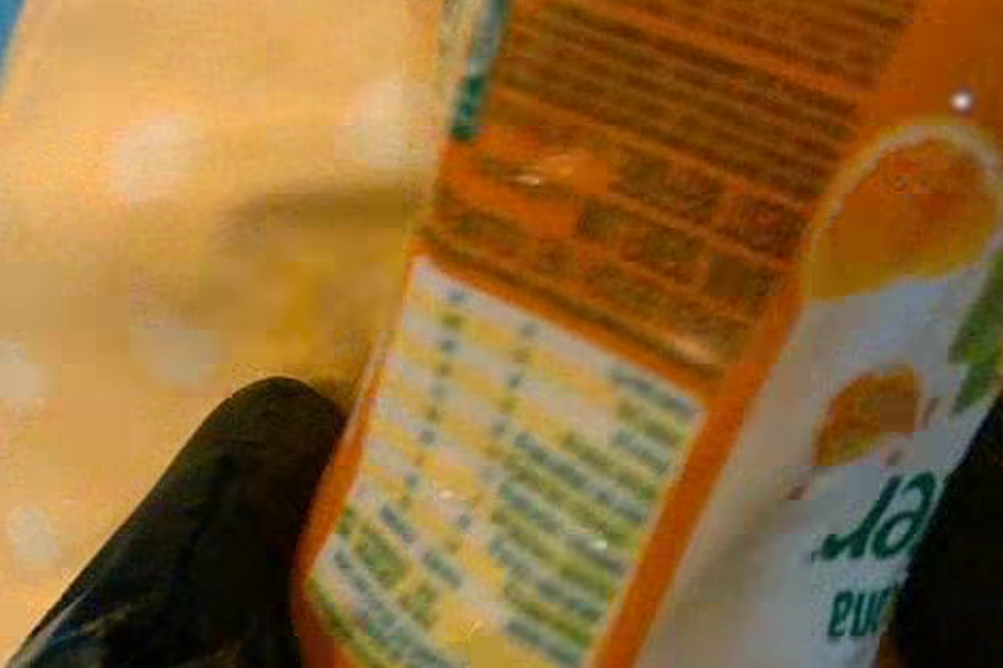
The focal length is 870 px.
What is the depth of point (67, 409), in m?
0.108
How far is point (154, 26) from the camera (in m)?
0.090
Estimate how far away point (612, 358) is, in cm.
5.7
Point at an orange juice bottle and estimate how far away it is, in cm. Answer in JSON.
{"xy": [801, 113], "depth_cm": 5.3}
